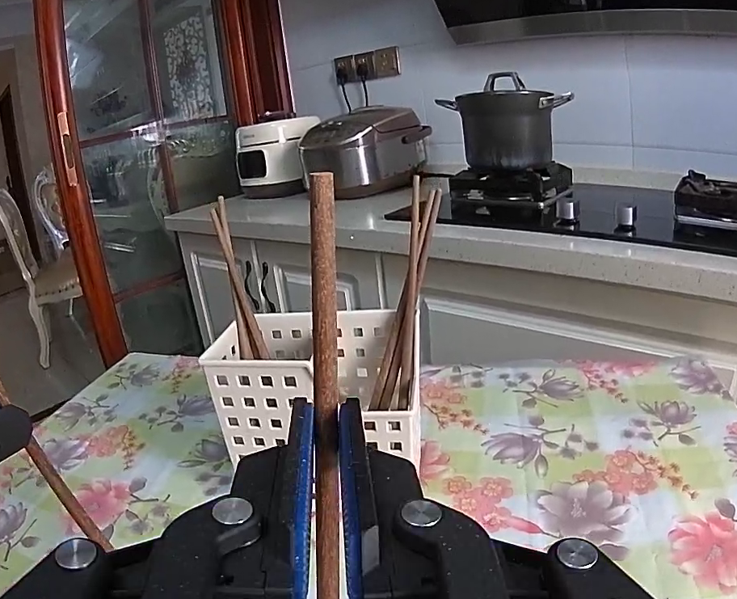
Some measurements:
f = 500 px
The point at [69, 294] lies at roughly 2272 mm from the camera.
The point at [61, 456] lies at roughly 462 mm from the camera.
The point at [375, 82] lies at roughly 1464 mm from the camera.
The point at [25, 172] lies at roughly 4111 mm from the camera.
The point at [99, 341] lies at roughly 1392 mm from the camera.
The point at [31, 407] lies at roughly 1963 mm from the camera.
